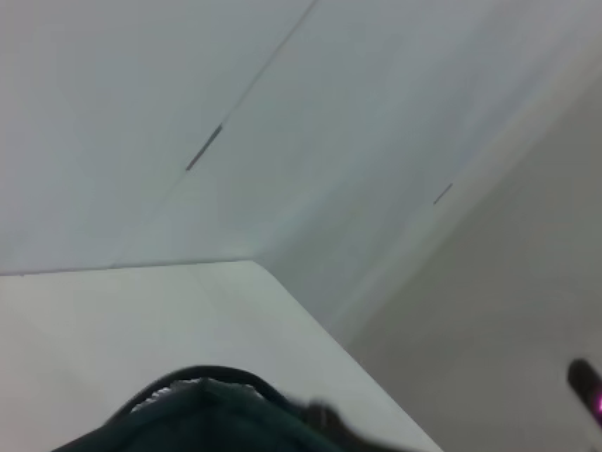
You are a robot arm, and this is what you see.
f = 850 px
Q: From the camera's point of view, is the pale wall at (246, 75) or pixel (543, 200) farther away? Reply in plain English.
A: For pixel (543, 200) versus the pale wall at (246, 75), the deeper object is pixel (543, 200).
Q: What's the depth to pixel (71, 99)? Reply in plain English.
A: Pixel (71, 99) appears at a camera distance of 46cm.
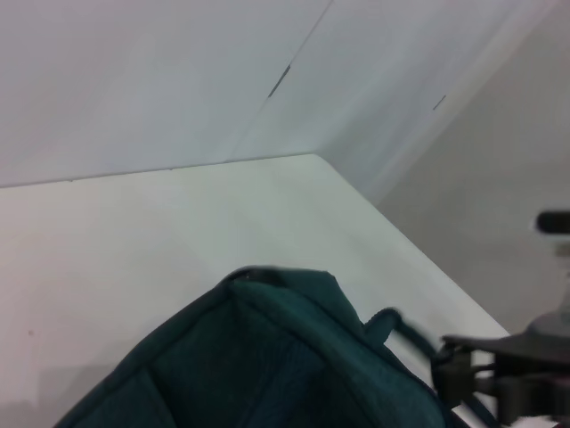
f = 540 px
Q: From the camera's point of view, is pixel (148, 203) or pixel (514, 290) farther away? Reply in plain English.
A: For pixel (514, 290) versus pixel (148, 203), the deeper object is pixel (514, 290).
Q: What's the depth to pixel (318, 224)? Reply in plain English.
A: Pixel (318, 224) appears at a camera distance of 70cm.
